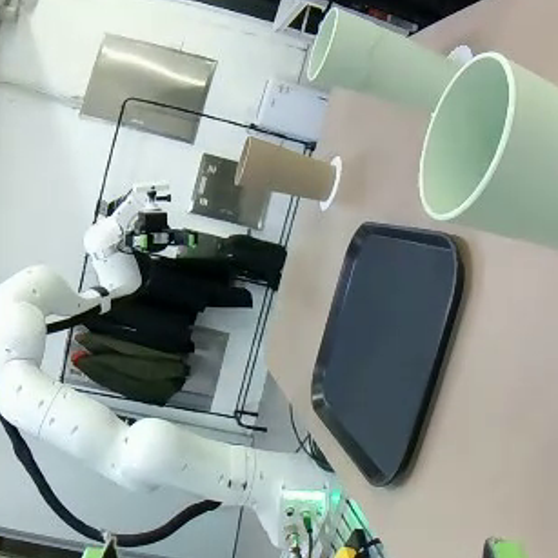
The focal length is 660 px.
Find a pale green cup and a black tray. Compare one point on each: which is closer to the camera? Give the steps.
Pale green cup: at (522, 162), depth ≈ 26.5 cm
Black tray: at (400, 282), depth ≈ 72.6 cm
Depths: 26.5 < 72.6
Closer: pale green cup
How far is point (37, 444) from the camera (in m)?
4.459
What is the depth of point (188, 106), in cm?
411.0
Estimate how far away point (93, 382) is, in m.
4.523
